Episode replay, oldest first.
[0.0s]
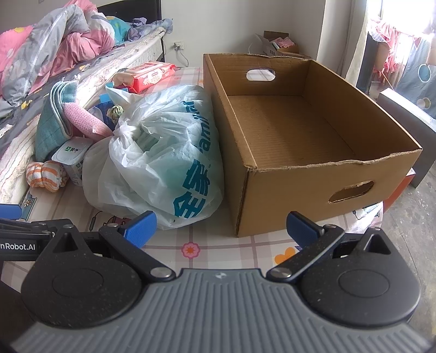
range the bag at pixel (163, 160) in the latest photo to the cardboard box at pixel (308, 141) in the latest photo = 305 millimeters
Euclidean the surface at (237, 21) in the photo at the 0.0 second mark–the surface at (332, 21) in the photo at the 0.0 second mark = 925 millimeters
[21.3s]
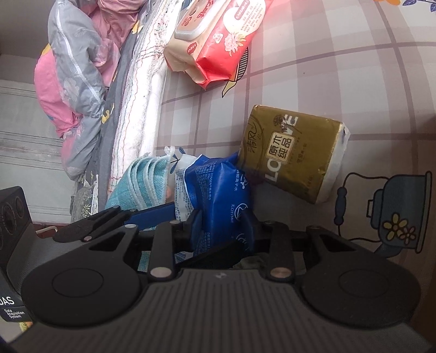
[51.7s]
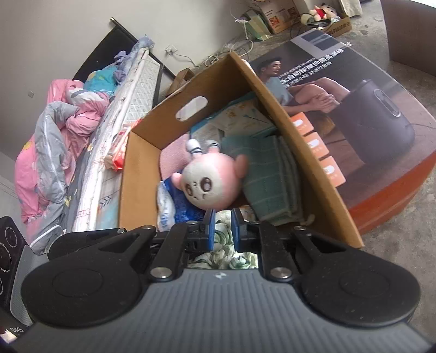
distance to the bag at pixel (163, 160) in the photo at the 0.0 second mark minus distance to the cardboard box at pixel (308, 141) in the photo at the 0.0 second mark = -197 millimeters
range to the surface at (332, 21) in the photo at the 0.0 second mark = 1151 millimeters
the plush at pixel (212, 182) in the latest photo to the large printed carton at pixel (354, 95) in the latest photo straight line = 340 millimeters
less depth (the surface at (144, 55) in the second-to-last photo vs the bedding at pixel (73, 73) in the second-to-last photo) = the surface at (144, 55) in the second-to-last photo
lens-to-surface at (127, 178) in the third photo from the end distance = 185 millimeters
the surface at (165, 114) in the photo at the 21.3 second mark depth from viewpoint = 303 millimeters
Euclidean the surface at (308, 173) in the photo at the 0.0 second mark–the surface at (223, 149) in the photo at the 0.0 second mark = 104 millimeters
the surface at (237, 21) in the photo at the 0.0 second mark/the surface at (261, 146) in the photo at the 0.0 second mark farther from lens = the surface at (237, 21) in the photo at the 0.0 second mark
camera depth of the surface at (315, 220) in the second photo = 137 millimeters
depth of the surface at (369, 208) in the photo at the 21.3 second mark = 108 millimeters
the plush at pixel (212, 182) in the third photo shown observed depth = 279 millimeters
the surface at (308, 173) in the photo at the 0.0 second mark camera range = 168 millimeters
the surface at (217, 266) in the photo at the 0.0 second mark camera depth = 214 millimeters
